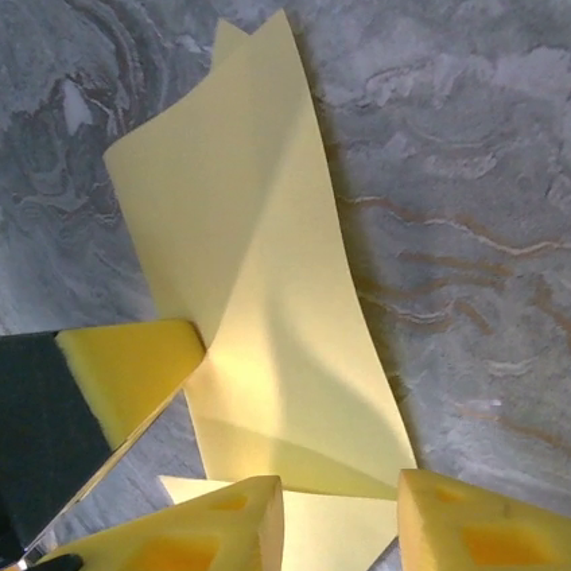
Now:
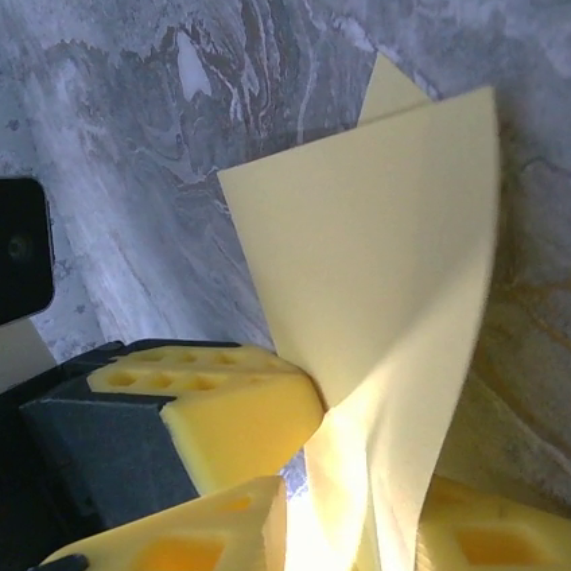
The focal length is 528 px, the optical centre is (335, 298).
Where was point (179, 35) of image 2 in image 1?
[65, 83]
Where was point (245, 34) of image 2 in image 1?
[118, 66]
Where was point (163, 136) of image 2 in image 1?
[49, 177]
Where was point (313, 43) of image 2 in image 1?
[164, 58]
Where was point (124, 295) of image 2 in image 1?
hidden
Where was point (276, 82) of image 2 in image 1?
[142, 94]
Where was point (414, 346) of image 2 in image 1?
[248, 253]
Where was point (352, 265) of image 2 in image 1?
[202, 212]
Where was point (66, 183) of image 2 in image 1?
out of view
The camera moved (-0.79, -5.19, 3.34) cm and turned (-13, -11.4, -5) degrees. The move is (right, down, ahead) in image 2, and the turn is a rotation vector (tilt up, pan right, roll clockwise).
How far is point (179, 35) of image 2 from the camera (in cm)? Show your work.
Match in image 1: (65, 83)
Lens distortion: small
Without the rotation = (65, 83) rotated by (13, 11.4, 5) degrees = (187, -70)
Parallax in y = -70 − 35 = -105 px
Pixels from centre = -70 − 298 = -368 px
Depth = (focal length × move down − pixels from centre × move ahead) / parallax = (528 × (-5.19) − (-368) × 3.34) / (-105) = (-2740.32 − (-1229.12)) / (-105) = -1511.2 / (-105) = 14.4 cm
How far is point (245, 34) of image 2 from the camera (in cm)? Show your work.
Match in image 1: (118, 66)
Lens distortion: small
Without the rotation = (118, 66) rotated by (13, 11.4, 5) degrees = (240, -91)
Parallax in y = -91 − 34 = -125 px
Pixels from centre = -91 − 298 = -389 px
Depth = (focal length × move down − pixels from centre × move ahead) / parallax = (528 × (-5.19) − (-389) × 3.34) / (-125) = (-2740.32 − (-1299.26)) / (-125) = -1441.06 / (-125) = 11.5 cm
